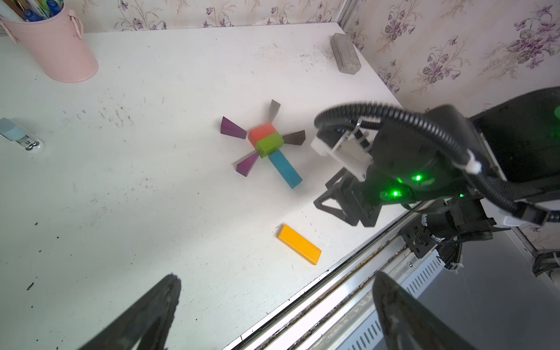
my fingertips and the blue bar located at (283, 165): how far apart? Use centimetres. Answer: 37.4 cm
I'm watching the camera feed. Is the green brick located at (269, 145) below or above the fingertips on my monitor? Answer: above
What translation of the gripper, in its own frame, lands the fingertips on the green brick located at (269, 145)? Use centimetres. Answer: left by 1.7 cm, down by 6.3 cm, forward by 36.4 cm
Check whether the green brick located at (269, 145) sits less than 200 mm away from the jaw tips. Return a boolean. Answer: false
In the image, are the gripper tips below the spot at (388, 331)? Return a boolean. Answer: false
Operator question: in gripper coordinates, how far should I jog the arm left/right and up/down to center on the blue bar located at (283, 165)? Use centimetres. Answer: right by 1.5 cm, down by 10.9 cm
